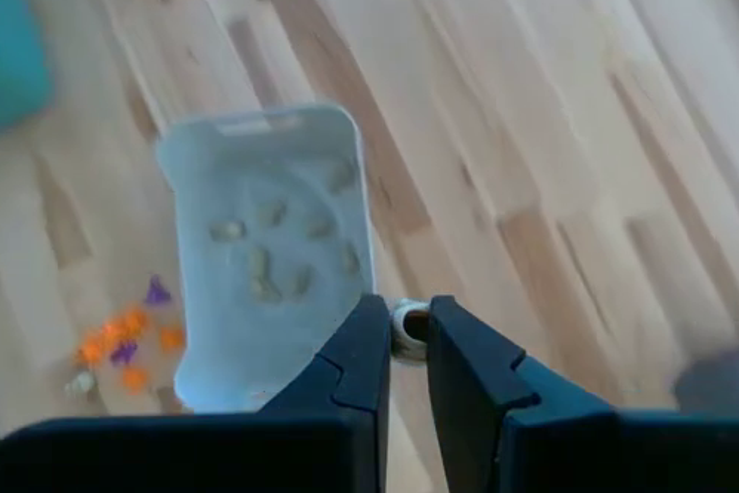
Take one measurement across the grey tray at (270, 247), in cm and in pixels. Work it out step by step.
Actual size ≈ 15.2 cm
Opposite edges: (179, 265), (371, 250)
Size in the image = sqrt((371 - 179)^2 + (265 - 250)^2) = 193 px
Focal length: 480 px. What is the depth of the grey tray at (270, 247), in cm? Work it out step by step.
Distance from the camera = focal length * actual size / size in the image = 480 * 15.2 / 193 = 37.8 cm
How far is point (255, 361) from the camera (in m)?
0.388
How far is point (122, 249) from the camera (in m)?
0.401
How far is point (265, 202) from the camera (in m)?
0.395
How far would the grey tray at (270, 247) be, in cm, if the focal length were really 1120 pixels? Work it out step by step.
Distance from the camera = focal length * actual size / size in the image = 1120 * 15.2 / 193 = 88.2 cm
